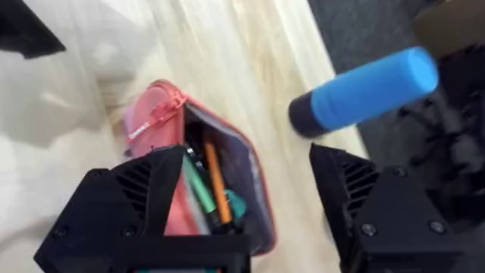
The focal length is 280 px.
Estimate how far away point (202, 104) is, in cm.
38.4
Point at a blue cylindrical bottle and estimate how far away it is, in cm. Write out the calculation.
Location: (364, 91)
Edge pixels: (290, 120), (436, 66)
Apparent span = sqrt((436 - 290)^2 + (120 - 66)^2) = 156 px
Physical span ≈ 20.2 cm
Distance from the camera = focal length * physical span / apparent span = 280 * 20.2 / 156 = 36.3 cm
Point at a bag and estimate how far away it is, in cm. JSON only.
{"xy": [155, 129], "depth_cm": 26.4}
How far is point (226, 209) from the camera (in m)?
0.311
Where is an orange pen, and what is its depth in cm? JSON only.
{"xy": [216, 182], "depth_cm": 31.7}
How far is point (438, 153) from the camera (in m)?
2.173
